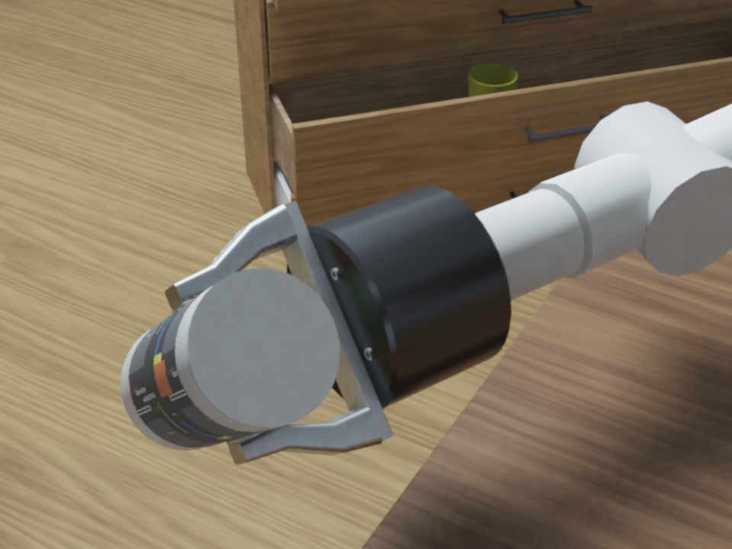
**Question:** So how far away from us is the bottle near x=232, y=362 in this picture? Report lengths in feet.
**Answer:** 1.2 feet.

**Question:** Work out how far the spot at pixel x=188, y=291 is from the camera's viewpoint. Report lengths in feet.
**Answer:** 1.4 feet.

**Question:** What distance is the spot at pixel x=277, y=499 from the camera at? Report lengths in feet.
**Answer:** 4.3 feet.

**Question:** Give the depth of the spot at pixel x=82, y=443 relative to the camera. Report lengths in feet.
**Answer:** 4.6 feet.

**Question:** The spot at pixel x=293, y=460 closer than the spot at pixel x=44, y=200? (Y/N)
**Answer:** Y.

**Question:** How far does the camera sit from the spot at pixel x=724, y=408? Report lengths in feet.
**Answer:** 1.8 feet.

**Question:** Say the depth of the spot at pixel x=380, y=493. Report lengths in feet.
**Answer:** 4.3 feet.

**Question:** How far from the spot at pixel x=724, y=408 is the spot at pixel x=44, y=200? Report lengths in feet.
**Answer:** 4.9 feet.

